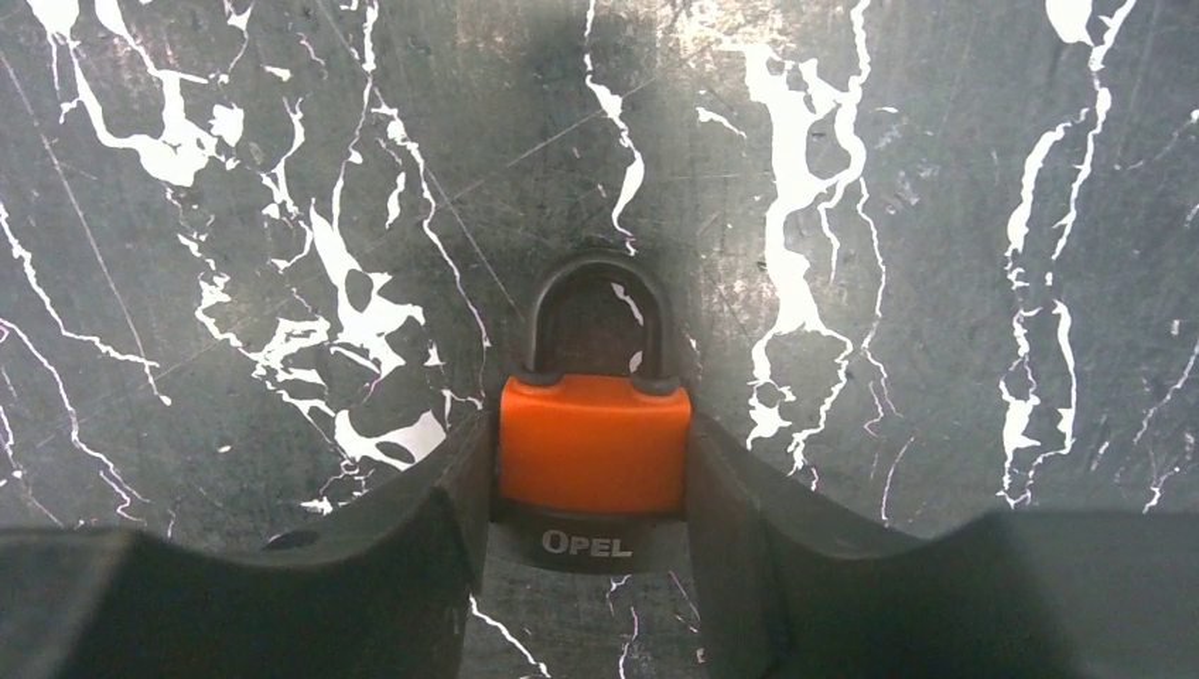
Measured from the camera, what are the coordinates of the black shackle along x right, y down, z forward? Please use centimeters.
(-0.1, -1.7, 13.3)
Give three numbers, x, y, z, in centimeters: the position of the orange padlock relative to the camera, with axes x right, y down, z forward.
(-0.2, 1.7, 12.6)
